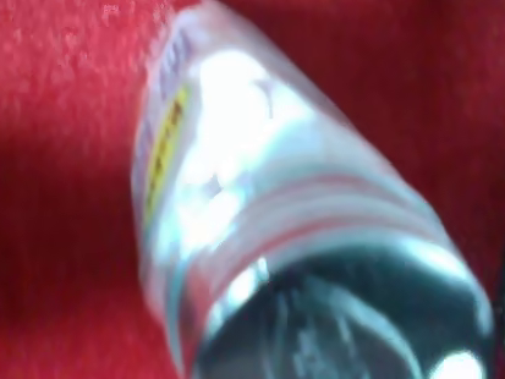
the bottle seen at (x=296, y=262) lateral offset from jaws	0.7cm to the right
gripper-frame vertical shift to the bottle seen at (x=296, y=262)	3.5cm up
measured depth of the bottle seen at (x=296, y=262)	6.8cm
